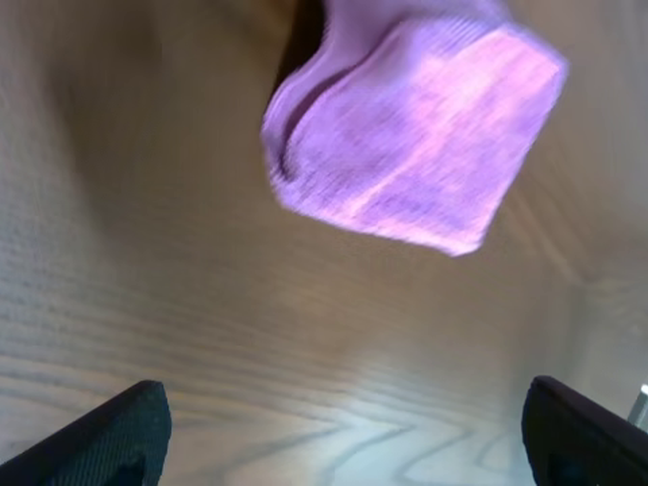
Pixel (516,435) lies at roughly 0.53 m from the camera.
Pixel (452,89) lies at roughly 0.20 m from the camera.
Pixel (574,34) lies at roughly 0.33 m from the camera.
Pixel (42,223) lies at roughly 0.16 m from the camera.
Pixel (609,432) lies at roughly 0.06 m from the camera.
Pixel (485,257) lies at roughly 0.36 m from the camera.
